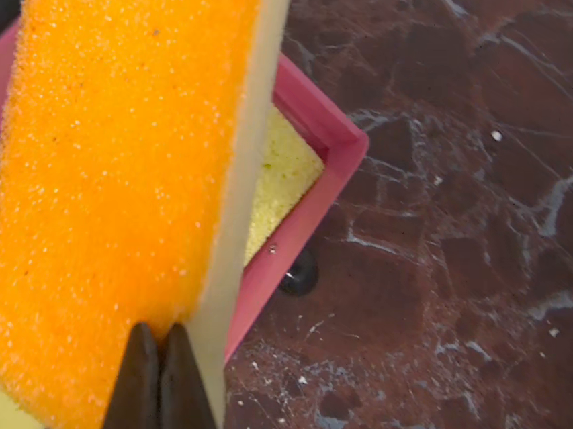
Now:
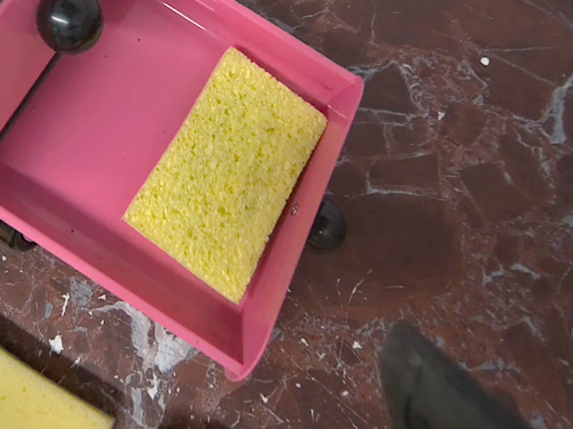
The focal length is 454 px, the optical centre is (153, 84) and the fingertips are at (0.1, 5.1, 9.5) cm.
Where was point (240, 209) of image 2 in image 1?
[220, 237]
